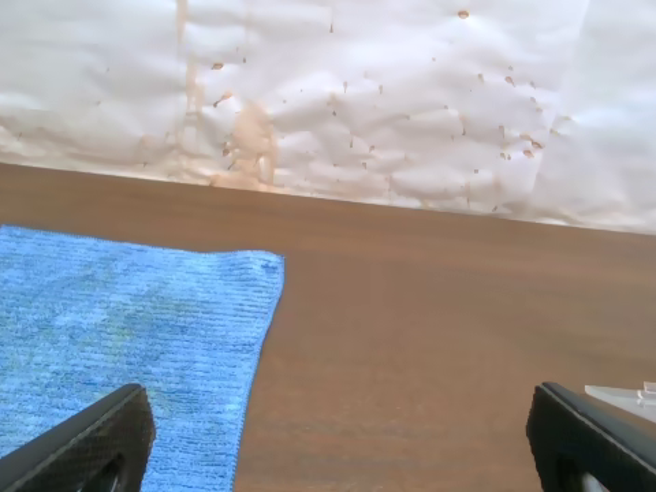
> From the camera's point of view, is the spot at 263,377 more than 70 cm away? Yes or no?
No.
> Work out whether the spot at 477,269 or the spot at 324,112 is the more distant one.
spot at 324,112
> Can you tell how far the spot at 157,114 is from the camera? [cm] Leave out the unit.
58
